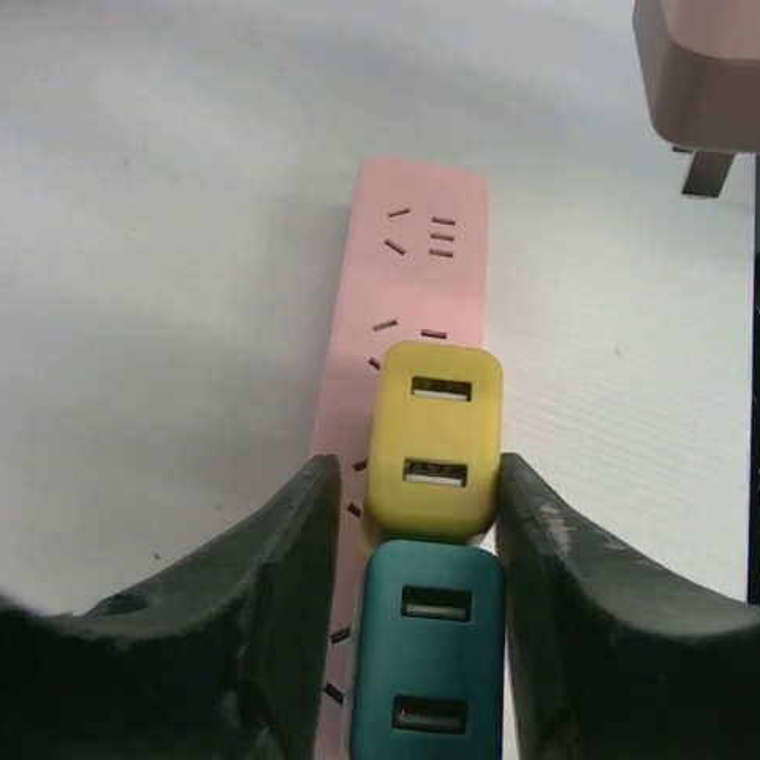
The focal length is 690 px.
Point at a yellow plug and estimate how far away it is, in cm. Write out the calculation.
Location: (440, 383)
Endpoints: (428, 538), (441, 344)
Size in the image = √((441 - 428)² + (538 - 344)²) = 194 px
True size ≈ 4.0 cm
Distance from the camera = focal length × true size / size in the image = 690 × 4.0 / 194 = 14.2 cm
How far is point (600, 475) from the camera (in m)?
0.220
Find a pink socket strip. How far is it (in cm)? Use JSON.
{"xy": [417, 249], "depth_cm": 21.0}
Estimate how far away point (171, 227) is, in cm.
23.0
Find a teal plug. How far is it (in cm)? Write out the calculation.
Location: (426, 708)
Endpoints: (358, 649), (502, 653)
Size in the image = √((502 - 358)² + (653 - 649)²) = 144 px
True size ≈ 2.4 cm
Distance from the camera = focal length × true size / size in the image = 690 × 2.4 / 144 = 11.5 cm
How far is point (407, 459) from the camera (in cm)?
13.1
